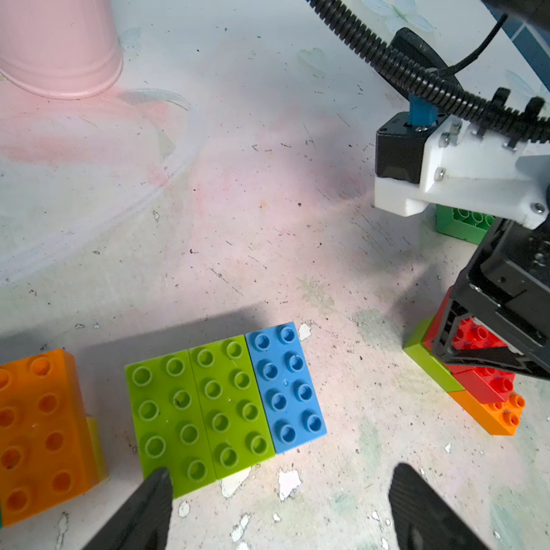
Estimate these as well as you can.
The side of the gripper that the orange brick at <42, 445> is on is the left.
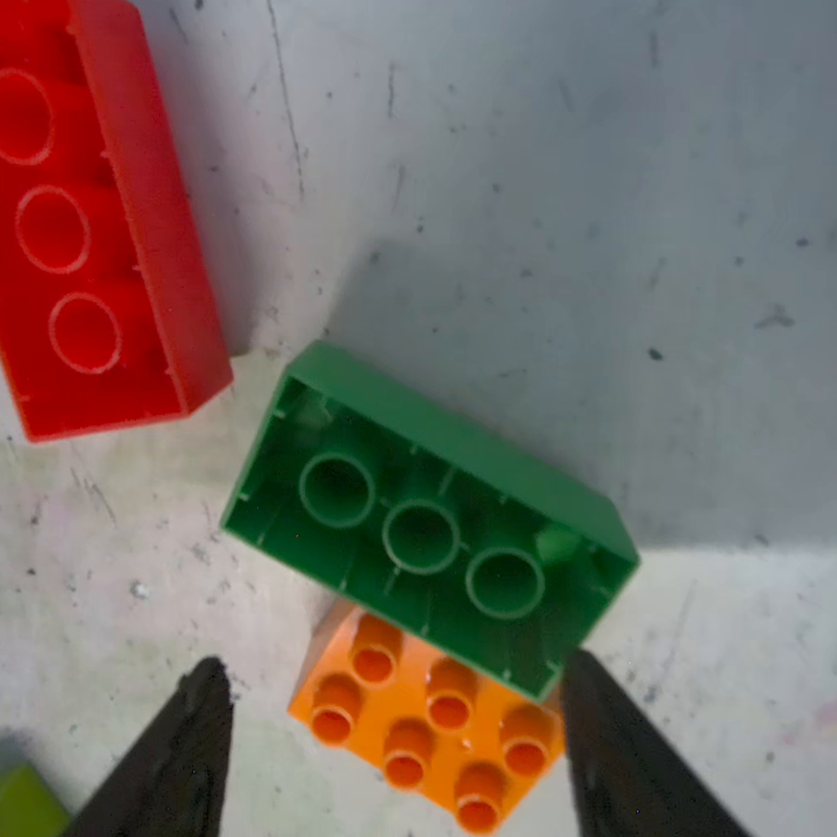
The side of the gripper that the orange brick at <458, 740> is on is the right.
